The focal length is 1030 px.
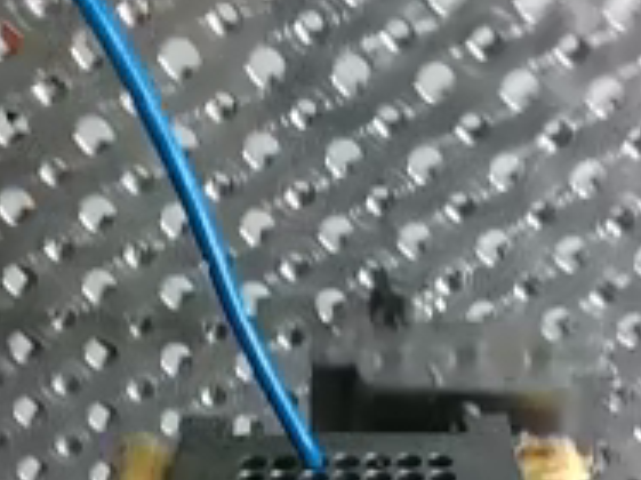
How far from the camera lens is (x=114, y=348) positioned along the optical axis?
0.273 m

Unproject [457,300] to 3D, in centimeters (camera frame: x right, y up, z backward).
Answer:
(3.5, -1.5, -26.5)

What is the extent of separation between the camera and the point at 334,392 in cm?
14.3

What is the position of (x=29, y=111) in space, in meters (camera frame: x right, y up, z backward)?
(-0.068, 0.030, -0.247)

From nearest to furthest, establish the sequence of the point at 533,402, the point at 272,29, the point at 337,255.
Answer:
the point at 533,402 < the point at 272,29 < the point at 337,255

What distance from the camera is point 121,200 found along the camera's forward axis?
0.255 m

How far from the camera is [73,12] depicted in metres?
0.238

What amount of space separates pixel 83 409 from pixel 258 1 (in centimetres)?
12.0

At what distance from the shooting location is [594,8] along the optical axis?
0.235 metres

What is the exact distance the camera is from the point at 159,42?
0.788ft

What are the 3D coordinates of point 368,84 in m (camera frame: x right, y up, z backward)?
(0.011, 0.036, -0.243)

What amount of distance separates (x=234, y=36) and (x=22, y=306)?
0.296 ft

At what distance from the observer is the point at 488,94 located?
0.243 m

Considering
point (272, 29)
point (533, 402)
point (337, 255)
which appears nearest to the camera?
point (533, 402)

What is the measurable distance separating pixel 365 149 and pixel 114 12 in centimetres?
6.5

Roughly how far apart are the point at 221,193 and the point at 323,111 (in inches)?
1.30

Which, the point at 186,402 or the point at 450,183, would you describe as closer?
the point at 450,183

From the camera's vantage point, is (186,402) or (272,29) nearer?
(272,29)

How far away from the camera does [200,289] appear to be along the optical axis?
264mm

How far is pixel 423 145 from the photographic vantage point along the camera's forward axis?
248 mm

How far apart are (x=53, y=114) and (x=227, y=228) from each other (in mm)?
49
